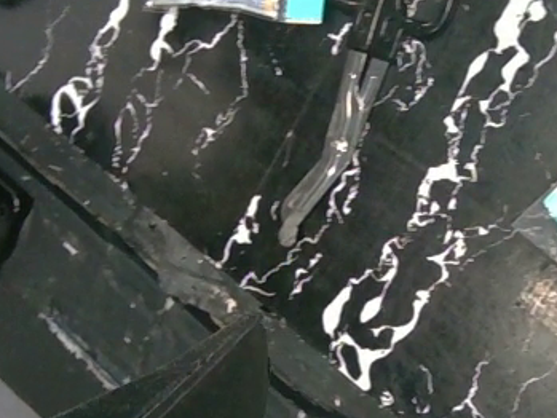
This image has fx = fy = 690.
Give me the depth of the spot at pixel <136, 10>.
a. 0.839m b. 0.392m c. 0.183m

b.

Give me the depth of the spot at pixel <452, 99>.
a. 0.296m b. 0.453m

a.

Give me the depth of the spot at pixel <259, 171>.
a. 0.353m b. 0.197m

a.

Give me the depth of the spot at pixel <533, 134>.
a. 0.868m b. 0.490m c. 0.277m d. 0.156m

c.

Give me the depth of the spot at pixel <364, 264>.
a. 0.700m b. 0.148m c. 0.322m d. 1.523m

c.

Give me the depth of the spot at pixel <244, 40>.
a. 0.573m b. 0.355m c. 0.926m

b.

